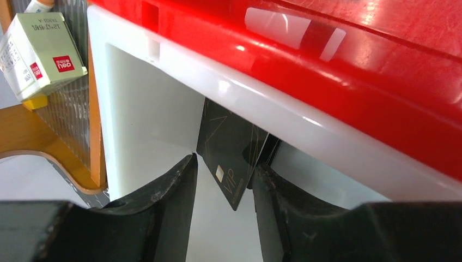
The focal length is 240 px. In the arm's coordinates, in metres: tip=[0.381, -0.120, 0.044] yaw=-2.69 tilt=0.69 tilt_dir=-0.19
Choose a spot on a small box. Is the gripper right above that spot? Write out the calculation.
Small box: pixel (41, 60)
Going straight down, the gripper lands at: (227, 157)
Error right in the picture: about -0.162 m
Error up in the picture: about 0.049 m
Picture right, in the arm's axes = (cos(yaw), sin(yaw)) = (cos(-2.69), sin(-2.69)) = (-0.900, -0.436)
Picture up, in the arm's axes = (-sin(yaw), cos(yaw)) = (0.436, -0.900)
Move = error right * picture right + error up * picture up = -0.162 * (-0.900, -0.436) + 0.049 * (0.436, -0.900) = (0.167, 0.027) m
Target = tip + move = (0.381, -0.120) + (0.167, 0.027) = (0.548, -0.093) m
Length of the move = sqrt(0.167^2 + 0.027^2) = 0.169 m
Lined up (within 0.02 m)? 0.169 >= 0.02, so no
